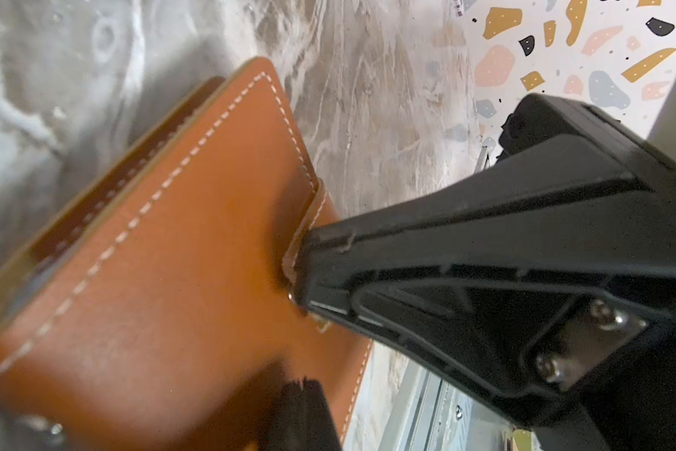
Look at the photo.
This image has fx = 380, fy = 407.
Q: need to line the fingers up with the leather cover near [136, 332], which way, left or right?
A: left
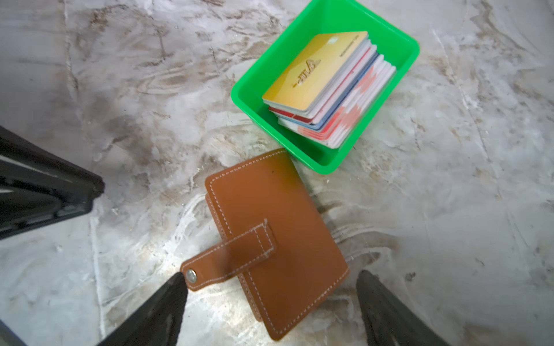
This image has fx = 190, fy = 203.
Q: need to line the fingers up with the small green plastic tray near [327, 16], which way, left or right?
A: right
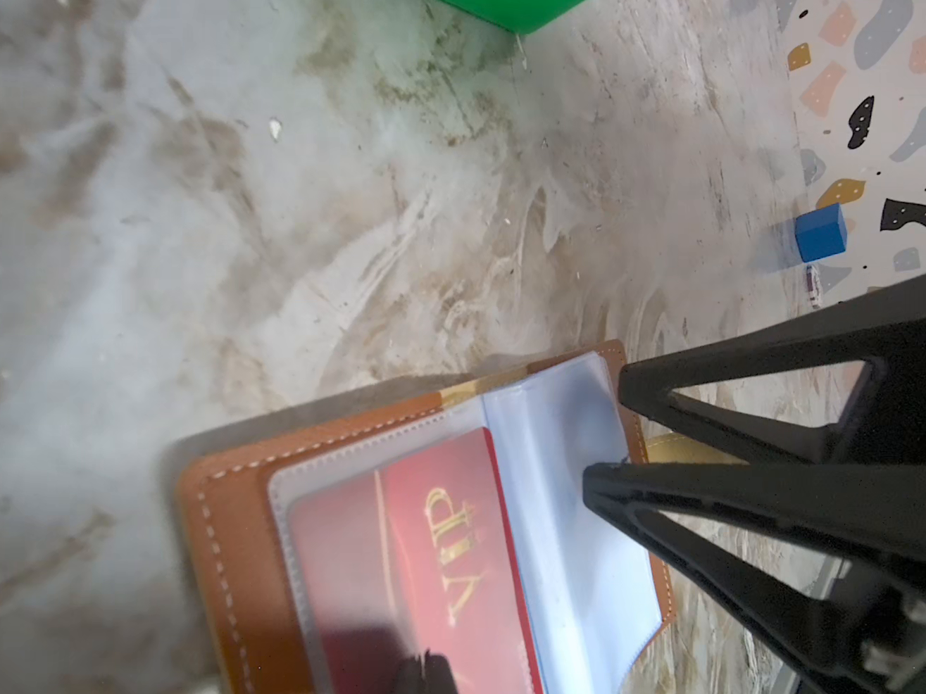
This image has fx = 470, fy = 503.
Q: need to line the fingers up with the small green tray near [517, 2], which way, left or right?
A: right
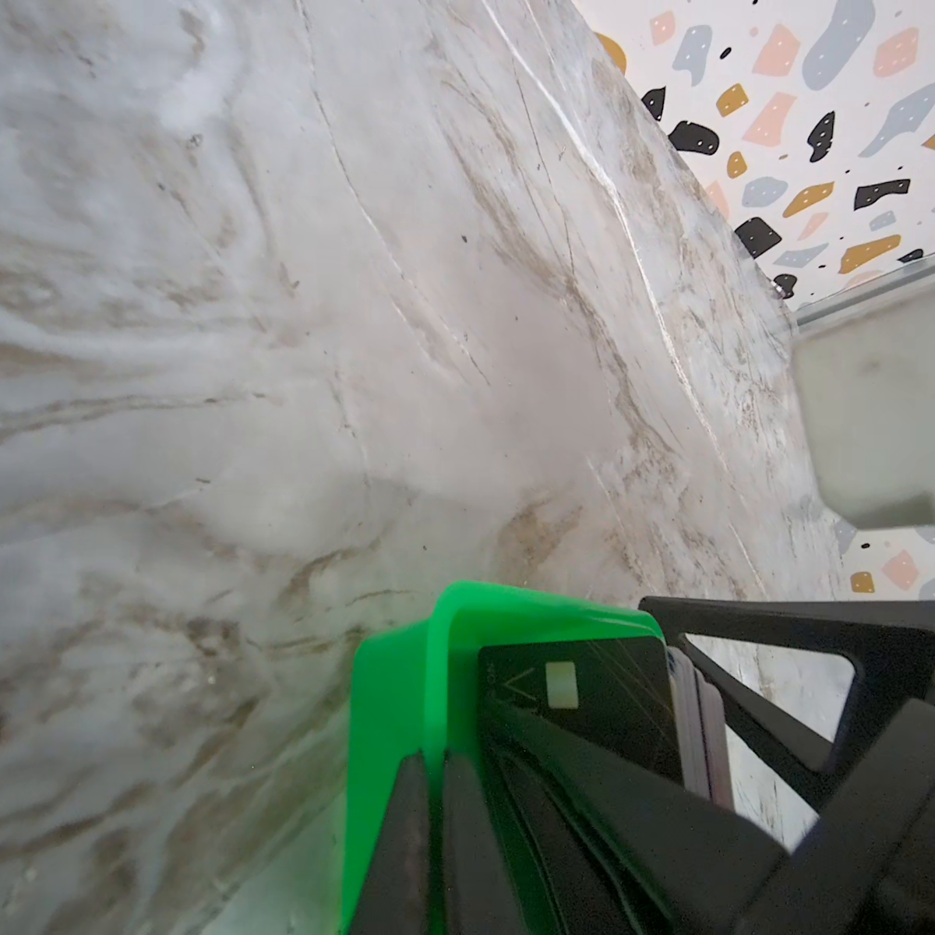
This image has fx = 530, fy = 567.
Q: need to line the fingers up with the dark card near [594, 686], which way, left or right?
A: right
